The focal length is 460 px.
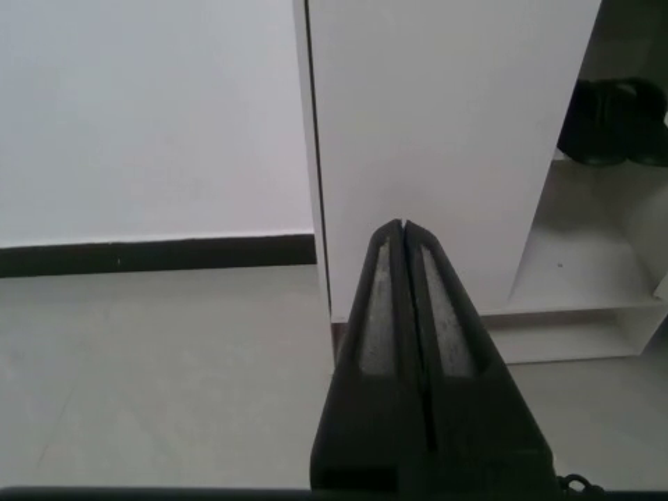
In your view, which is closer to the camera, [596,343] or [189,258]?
[596,343]

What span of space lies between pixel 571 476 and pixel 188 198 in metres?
0.68

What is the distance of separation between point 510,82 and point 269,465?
532 mm

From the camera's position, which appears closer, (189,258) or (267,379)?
(267,379)

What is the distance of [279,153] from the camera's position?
0.72m

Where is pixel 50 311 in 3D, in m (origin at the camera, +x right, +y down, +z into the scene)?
(-0.478, 0.103, 0.804)

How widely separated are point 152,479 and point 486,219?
0.51 metres

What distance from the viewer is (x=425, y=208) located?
470 mm

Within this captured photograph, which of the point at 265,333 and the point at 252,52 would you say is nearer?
the point at 252,52

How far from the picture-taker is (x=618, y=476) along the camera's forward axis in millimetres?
562

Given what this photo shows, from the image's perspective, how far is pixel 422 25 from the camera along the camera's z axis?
1.161 ft

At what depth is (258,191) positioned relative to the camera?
76.1 centimetres

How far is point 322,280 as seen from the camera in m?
0.52

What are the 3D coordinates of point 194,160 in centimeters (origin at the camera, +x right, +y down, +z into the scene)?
(-21.5, -13.9, 72.4)

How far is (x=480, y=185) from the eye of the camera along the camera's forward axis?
1.501 feet

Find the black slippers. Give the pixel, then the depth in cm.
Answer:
(625,124), 52.3 cm

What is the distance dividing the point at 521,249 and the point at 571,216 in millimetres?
272

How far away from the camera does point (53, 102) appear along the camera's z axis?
0.66 metres
